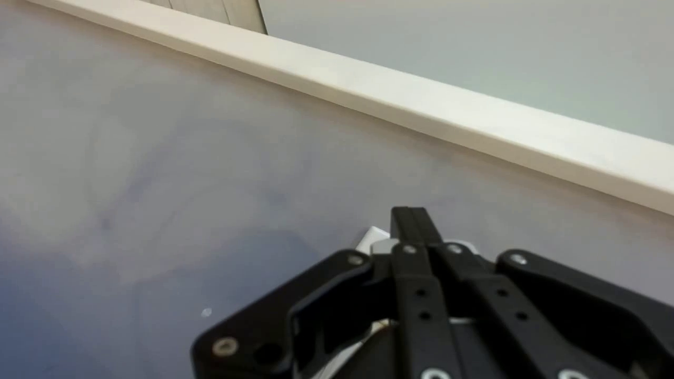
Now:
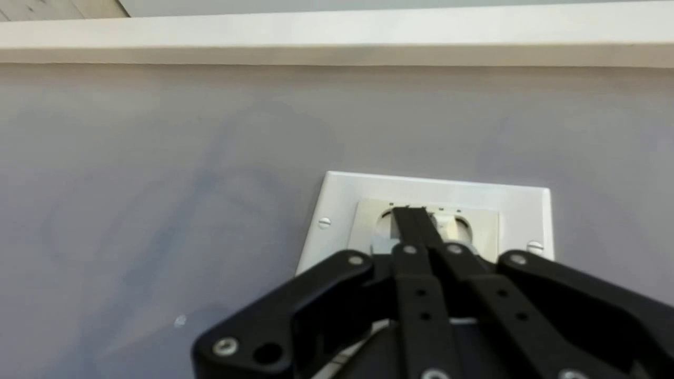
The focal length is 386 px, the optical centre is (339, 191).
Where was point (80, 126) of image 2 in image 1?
[189, 114]
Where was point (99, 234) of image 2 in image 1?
[173, 212]
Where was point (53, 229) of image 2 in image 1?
[140, 194]
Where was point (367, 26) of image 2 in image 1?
[455, 104]
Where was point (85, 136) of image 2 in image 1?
[189, 124]
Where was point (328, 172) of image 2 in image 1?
[373, 228]
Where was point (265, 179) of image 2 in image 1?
[318, 213]
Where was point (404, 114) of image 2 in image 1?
[460, 196]
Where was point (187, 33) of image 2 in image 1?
[299, 62]
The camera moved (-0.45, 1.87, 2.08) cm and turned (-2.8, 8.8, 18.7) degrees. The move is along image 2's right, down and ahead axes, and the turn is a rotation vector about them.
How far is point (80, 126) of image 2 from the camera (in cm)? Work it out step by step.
Match in image 1: (189, 114)
Lens distortion: small
Corrected for the turn = (189, 114) rotated by (2.8, -8.8, -18.7) degrees = (93, 155)
Parallax in y = 155 - 126 = 29 px
Pixels from centre = 155 - 191 = -36 px
Depth = (focal length · move down - pixels from centre · move ahead) / parallax = (386 · 1.87 - (-36) · 2.08) / 29 = (721.82 - (-74.88)) / 29 = 796.7 / 29 = 27.5 cm
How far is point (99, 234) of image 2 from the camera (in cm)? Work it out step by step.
Match in image 1: (173, 212)
Lens distortion: small
Corrected for the turn = (173, 212) rotated by (2.8, -8.8, -18.7) degrees = (113, 260)
Parallax in y = 260 - 234 = 26 px
Pixels from centre = 260 - 191 = 69 px
Depth = (focal length · move down - pixels from centre · move ahead) / parallax = (386 · 1.87 - 69 · 2.08) / 26 = (721.82 - 143.52) / 26 = 578.3 / 26 = 22.2 cm
